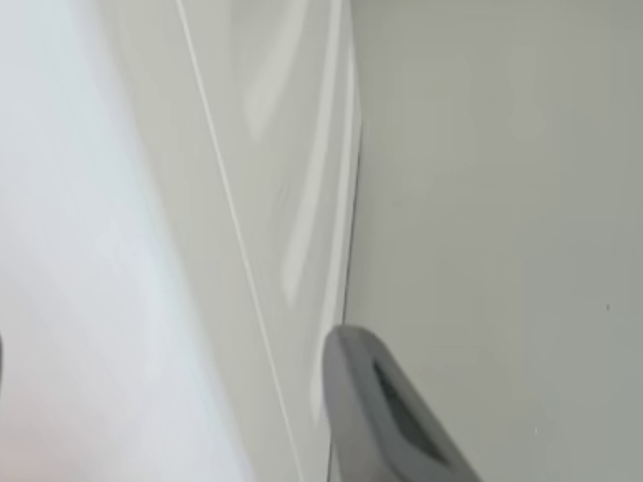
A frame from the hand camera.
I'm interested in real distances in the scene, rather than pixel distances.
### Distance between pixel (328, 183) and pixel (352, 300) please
approximately 0.113 metres

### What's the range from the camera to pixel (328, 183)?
approximately 0.538 metres

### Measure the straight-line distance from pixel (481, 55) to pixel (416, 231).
approximately 0.244 metres

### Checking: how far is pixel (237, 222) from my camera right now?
approximately 0.288 metres

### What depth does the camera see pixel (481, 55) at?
approximately 0.825 metres

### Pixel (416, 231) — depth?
approximately 0.664 metres

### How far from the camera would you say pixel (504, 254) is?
approximately 0.637 metres

